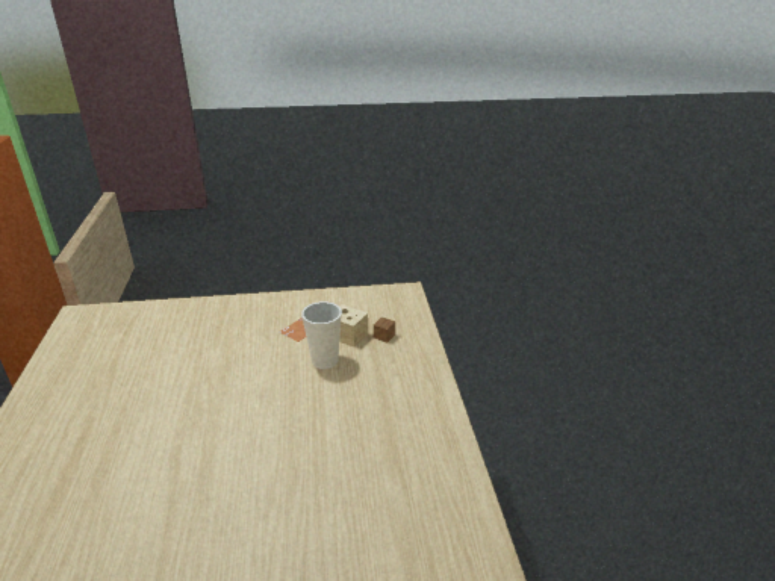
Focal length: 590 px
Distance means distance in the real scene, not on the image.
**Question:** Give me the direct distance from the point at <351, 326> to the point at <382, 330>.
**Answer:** about 6 centimetres

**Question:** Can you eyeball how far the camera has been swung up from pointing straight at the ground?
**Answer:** about 58°

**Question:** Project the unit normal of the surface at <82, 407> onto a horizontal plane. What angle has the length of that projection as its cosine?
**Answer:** about 90°

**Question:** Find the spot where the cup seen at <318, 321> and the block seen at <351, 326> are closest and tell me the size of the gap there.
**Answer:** about 3 centimetres

